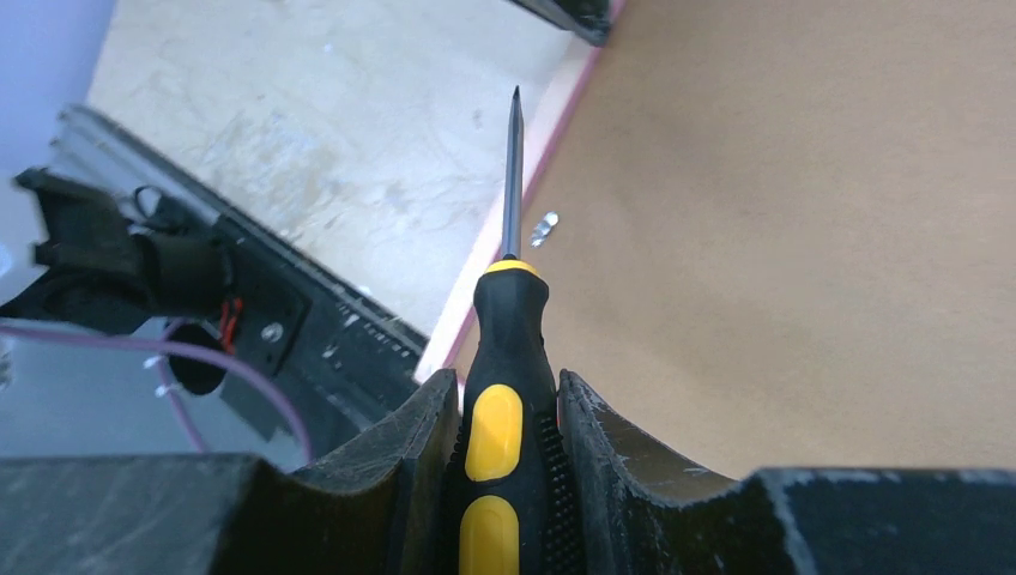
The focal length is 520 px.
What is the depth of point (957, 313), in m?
0.22
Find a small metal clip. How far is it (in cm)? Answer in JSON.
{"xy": [544, 227], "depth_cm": 29.9}
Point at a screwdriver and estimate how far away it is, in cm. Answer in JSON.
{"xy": [509, 306], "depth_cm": 13.2}
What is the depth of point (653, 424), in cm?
27.5
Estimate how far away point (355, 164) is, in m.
0.37
